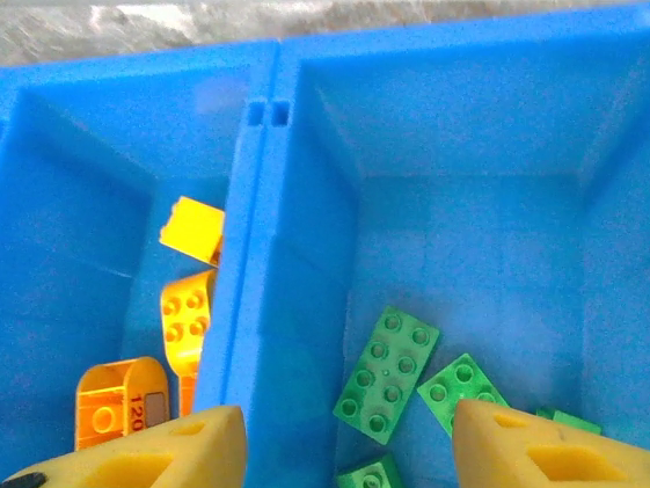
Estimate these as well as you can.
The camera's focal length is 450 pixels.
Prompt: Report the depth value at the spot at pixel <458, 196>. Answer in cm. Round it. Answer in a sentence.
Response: The distance between the lens and the spot at pixel <458, 196> is 26 cm.

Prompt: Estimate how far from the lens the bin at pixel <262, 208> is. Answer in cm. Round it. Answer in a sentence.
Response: The depth of the bin at pixel <262, 208> is 17 cm.

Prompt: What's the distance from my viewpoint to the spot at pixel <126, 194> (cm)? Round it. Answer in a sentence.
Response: Measured from the camera, the spot at pixel <126, 194> is 31 cm away.

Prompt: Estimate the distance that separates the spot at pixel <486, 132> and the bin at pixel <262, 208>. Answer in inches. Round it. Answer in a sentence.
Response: A straight line from the spot at pixel <486, 132> to the bin at pixel <262, 208> would be 5 in long.

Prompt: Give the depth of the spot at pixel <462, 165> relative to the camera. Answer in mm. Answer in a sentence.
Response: Measured from the camera, the spot at pixel <462, 165> is 253 mm away.

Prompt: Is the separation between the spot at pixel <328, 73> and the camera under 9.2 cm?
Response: no

